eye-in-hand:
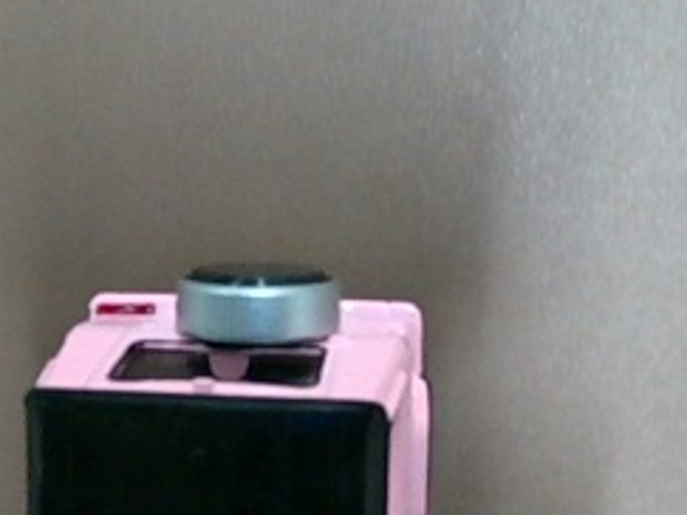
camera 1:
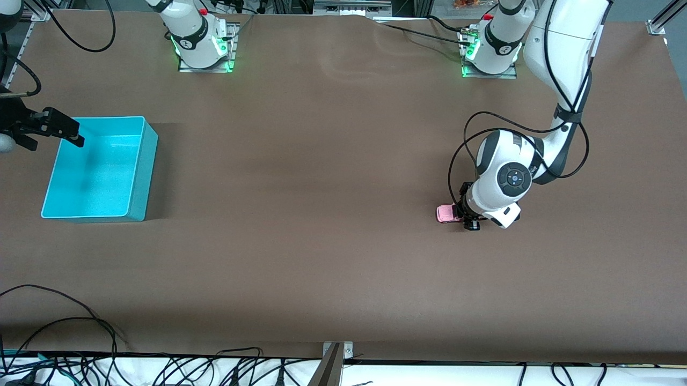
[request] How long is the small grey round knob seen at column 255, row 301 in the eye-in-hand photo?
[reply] Best guess, 19 millimetres.
